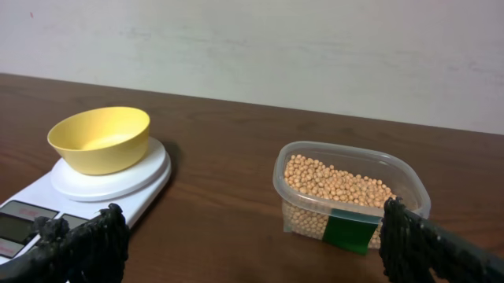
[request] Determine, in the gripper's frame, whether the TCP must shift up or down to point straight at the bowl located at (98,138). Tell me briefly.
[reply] Shift down.
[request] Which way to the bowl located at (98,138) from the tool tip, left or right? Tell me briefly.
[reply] Left, judging by the image.
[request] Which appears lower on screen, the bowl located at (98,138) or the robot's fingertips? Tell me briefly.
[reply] In the frame, the robot's fingertips appear lower than the bowl located at (98,138).
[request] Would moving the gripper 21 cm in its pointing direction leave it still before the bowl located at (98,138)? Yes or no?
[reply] yes
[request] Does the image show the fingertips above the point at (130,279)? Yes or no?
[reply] Yes.
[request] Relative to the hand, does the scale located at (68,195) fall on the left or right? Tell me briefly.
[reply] Left, as far as I can tell.
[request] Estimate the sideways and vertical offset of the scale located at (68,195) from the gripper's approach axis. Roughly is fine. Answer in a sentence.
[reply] The gripper should go 22 cm to the left and 11 cm down.
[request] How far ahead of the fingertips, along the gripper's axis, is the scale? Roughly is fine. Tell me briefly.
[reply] The scale is 17 cm ahead.
